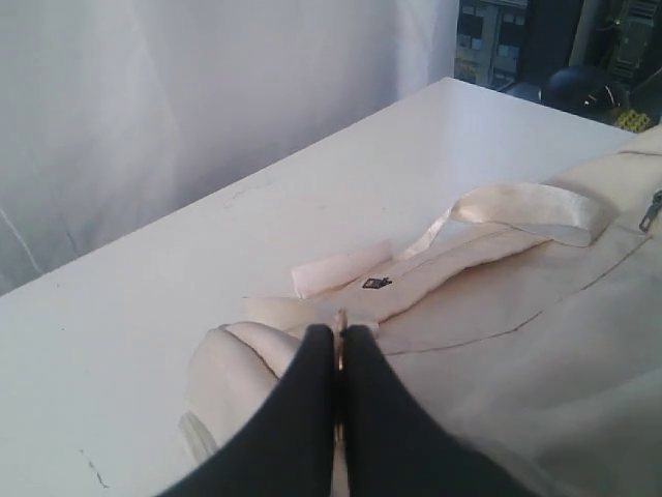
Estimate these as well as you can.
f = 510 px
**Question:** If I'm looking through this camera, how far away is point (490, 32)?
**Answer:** 218.7 centimeters.

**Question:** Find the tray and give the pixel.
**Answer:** Not in this picture.

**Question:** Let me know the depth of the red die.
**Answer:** No red die in this image.

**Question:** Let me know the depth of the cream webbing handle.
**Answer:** 42.7 centimeters.

